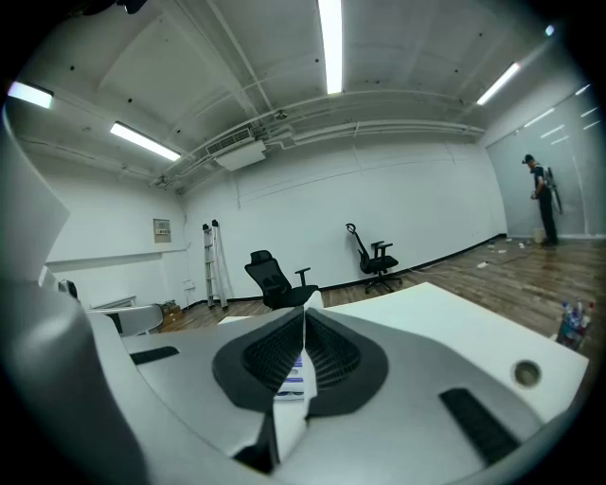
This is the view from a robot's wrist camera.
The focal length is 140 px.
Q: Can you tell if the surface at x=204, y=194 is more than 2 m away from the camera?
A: Yes.
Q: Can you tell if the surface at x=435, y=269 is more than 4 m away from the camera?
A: No.
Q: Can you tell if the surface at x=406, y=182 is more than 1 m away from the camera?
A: Yes.
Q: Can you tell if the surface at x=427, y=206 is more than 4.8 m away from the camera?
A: No.
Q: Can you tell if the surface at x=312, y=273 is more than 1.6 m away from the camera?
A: Yes.
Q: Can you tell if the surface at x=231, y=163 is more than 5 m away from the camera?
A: No.
